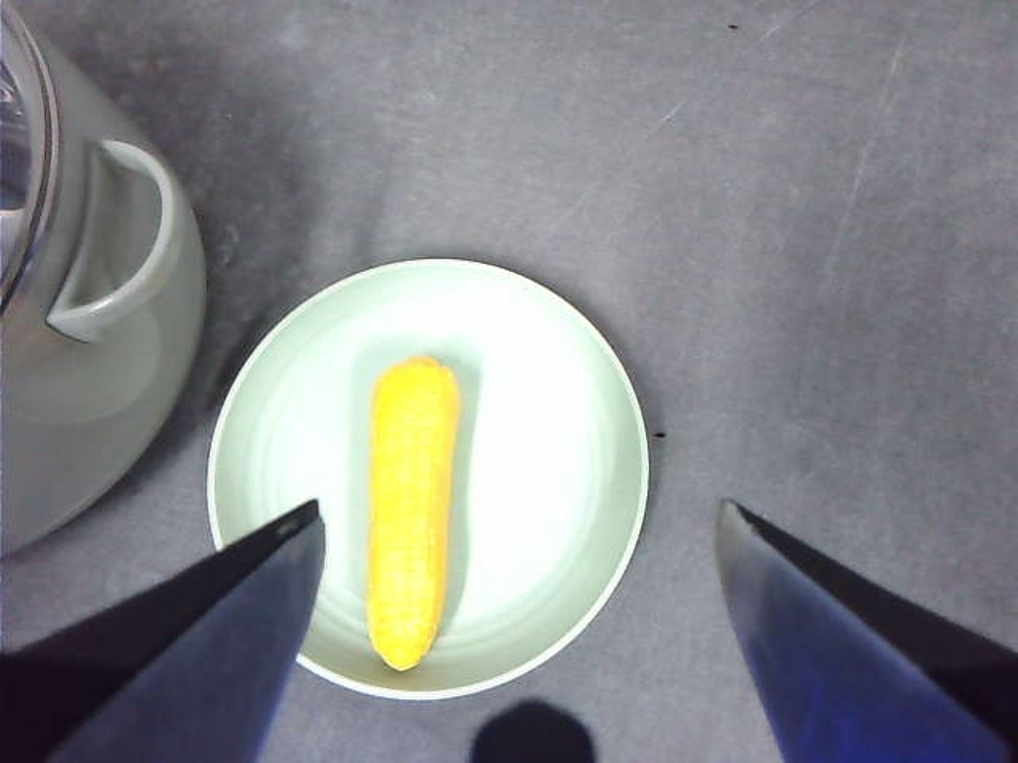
Estimate where the corn is relative to the camera in 3D, returning x, y, z in centimetres with axes x right, y down, z forward. Answer: (-4.7, 1.3, 31.8)
